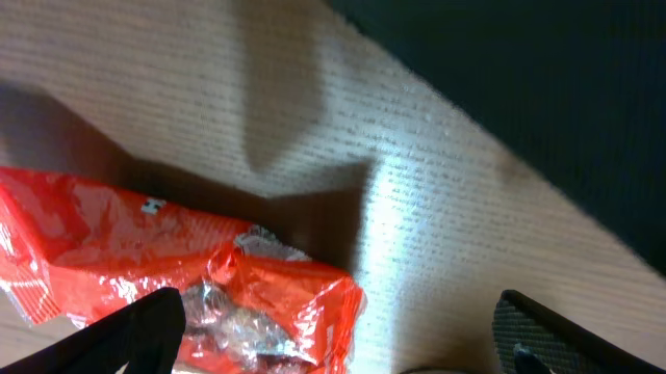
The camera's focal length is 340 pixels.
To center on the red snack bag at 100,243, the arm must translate left.
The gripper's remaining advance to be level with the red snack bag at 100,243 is 20 mm.
